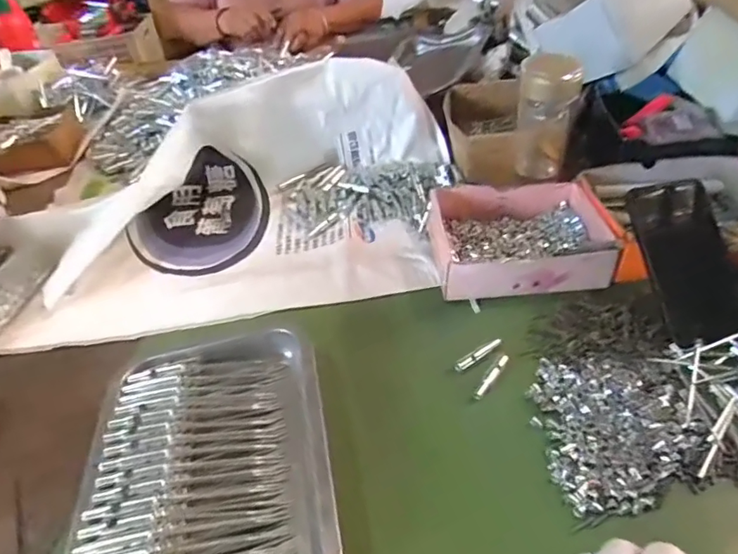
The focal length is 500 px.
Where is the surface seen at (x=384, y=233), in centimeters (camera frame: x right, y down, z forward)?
(1.9, -5.5, 63.9)

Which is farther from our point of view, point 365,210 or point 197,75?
point 197,75

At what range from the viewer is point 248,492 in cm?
39.2

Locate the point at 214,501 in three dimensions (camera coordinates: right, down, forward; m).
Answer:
(-0.117, 0.170, 0.383)

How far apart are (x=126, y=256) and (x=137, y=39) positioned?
2.08m

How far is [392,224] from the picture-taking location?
2.120 feet

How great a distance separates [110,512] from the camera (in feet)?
1.18

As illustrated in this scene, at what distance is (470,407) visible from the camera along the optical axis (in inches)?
17.45

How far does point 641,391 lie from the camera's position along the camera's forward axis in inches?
16.93

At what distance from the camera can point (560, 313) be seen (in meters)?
0.51

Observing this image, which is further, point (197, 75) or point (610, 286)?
point (197, 75)

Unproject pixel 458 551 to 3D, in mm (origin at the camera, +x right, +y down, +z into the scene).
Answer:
(65, 199, 365)

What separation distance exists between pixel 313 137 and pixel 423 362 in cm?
39.5

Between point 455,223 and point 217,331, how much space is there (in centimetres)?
29.5

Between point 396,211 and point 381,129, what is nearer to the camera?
point 396,211

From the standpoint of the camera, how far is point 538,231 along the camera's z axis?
0.58m

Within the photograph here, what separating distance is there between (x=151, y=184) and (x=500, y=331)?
448 mm

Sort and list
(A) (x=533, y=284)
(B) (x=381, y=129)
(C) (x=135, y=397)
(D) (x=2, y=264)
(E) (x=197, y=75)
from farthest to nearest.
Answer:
(E) (x=197, y=75) > (B) (x=381, y=129) > (D) (x=2, y=264) > (A) (x=533, y=284) > (C) (x=135, y=397)

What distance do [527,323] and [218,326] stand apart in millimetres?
322

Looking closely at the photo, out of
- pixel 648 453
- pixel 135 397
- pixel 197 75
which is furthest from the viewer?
pixel 197 75

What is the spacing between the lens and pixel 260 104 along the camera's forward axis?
27.45 inches

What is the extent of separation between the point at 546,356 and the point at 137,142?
0.72 metres

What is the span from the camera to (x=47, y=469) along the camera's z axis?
0.44 metres
